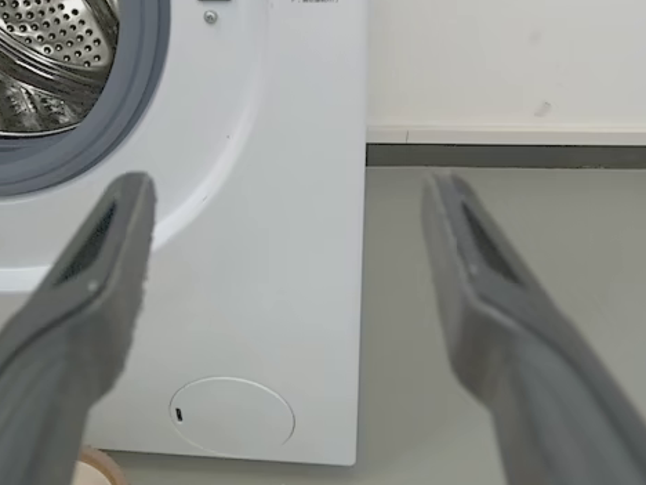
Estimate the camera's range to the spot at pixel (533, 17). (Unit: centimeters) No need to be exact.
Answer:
The depth is 100 cm.
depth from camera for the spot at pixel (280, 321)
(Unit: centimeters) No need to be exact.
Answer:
Approximately 56 cm.
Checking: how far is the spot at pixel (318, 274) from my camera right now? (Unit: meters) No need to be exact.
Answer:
About 0.53 m.
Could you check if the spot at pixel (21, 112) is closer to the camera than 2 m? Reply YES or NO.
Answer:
YES.
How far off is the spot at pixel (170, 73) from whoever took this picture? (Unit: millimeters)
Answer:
I'd estimate 455 mm.
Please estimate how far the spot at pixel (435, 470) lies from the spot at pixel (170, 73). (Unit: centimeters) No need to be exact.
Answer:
It comes to 48 cm.
